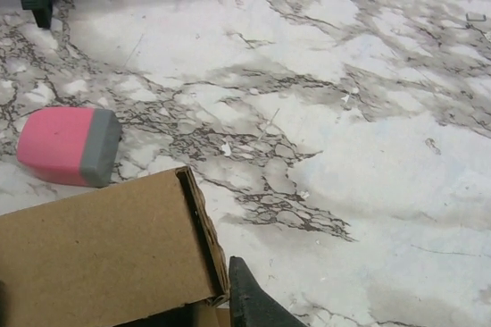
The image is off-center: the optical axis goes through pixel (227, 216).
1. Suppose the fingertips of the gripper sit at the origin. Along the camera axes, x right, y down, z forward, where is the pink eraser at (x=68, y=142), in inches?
[-3.3, -2.4, 2.7]
